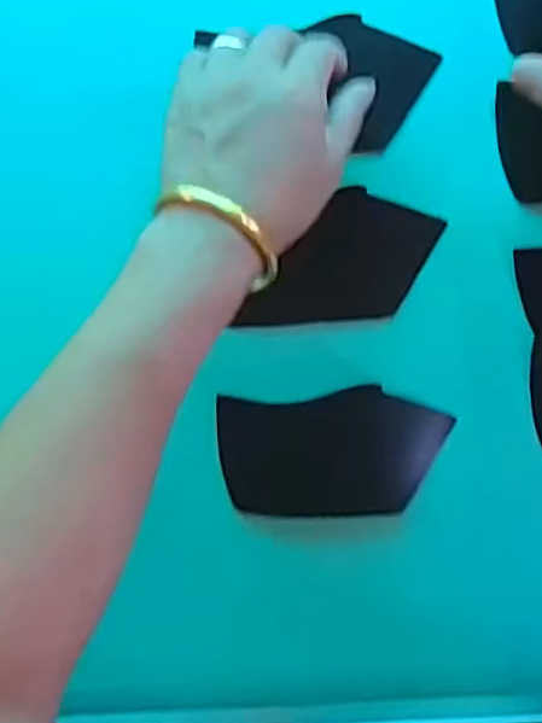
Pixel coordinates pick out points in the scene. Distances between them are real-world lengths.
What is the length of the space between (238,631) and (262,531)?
5.3 centimetres

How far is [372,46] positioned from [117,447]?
0.818 feet

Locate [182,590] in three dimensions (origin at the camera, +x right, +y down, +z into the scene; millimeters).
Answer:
(-47, 122, 456)

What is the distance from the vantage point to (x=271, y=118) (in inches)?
12.90

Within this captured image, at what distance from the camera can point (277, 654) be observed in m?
0.470

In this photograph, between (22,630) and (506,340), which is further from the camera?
(506,340)

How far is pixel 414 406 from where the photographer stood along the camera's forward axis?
1.477ft

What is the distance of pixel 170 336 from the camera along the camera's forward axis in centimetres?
32.7

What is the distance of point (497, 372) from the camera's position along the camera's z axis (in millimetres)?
445

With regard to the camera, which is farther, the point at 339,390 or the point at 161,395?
the point at 339,390

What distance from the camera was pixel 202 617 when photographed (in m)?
0.458

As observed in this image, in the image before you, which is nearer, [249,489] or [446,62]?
[446,62]

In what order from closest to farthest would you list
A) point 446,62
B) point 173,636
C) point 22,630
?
point 22,630
point 446,62
point 173,636

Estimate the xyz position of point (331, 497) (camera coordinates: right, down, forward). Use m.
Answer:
(0.036, 0.077, 0.469)

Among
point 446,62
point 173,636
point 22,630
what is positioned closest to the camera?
point 22,630

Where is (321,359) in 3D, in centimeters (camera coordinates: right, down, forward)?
(3.0, -0.3, 44.7)

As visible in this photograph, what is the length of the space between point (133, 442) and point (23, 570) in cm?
6.0

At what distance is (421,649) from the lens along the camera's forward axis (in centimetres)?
48.9

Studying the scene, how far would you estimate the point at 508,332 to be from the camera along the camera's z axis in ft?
1.439

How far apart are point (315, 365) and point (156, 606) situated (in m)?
0.153

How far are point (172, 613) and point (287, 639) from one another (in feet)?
0.233

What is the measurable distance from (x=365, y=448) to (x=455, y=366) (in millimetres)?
71

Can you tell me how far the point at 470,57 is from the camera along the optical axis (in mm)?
406
